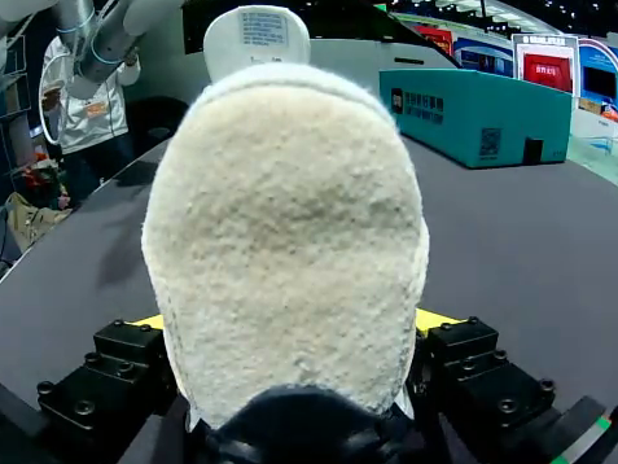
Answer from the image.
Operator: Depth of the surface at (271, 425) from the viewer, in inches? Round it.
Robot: 2in
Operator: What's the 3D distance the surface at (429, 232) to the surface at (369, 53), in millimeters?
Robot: 2604mm
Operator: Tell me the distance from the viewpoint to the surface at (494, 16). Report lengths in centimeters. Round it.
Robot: 439cm
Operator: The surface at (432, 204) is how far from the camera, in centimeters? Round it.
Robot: 26cm
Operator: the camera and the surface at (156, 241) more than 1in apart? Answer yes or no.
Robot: Yes
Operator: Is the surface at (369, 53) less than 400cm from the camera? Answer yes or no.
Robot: Yes
